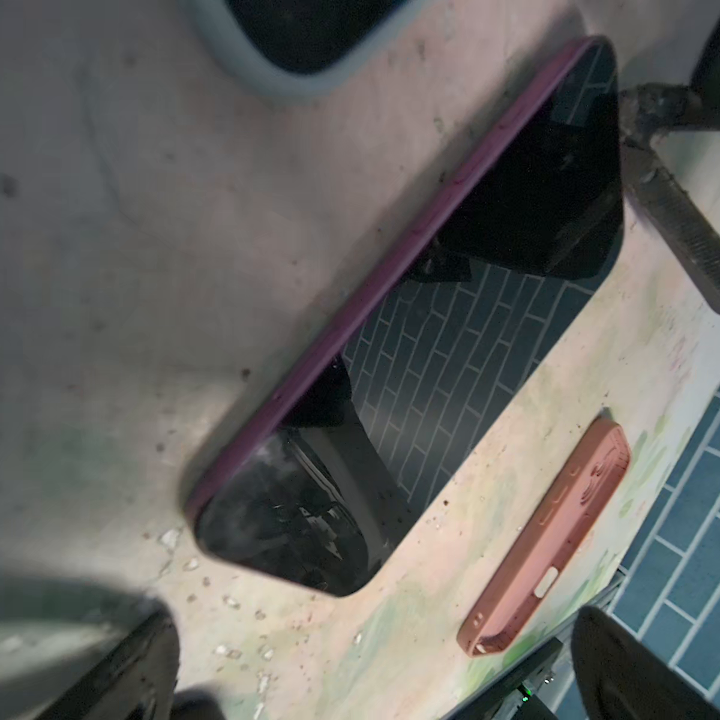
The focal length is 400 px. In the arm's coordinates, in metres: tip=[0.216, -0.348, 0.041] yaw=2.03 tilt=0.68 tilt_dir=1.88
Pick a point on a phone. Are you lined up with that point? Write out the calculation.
Phone: pixel (317, 488)
Where the gripper would land if it went straight down: (312, 553)
Gap right in the picture ~ 0.004 m
Gap up in the picture ~ 0.019 m
Picture right, in the arm's axes = (cos(yaw), sin(yaw)) = (cos(2.03), sin(2.03)) = (-0.443, 0.896)
Picture up, in the arm's axes = (-sin(yaw), cos(yaw)) = (-0.896, -0.443)
Move = gap right * picture right + gap up * picture up = 0.004 * (-0.443, 0.896) + 0.019 * (-0.896, -0.443) = (-0.019, -0.005) m
Target = tip + move = (0.216, -0.348) + (-0.019, -0.005) = (0.197, -0.353) m
Length of the move = sqrt((-0.019)**2 + (-0.005)**2) = 0.01965 m
Lined up (within 0.02 m)? 0.01965 < 0.02, so yes
